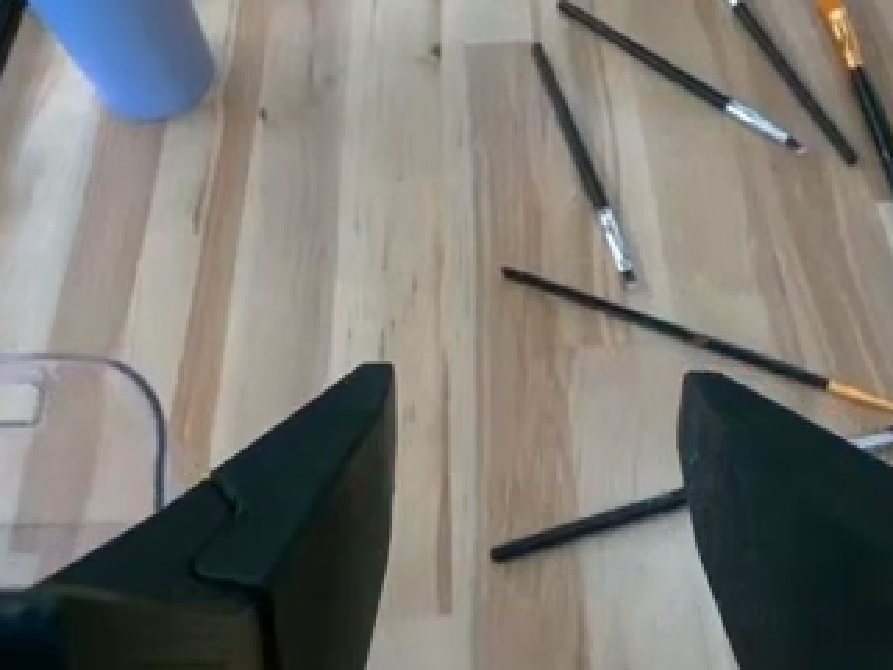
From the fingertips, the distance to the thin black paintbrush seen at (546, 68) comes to 33.6 centimetres.
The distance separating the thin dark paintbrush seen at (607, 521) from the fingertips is 20.8 centimetres.
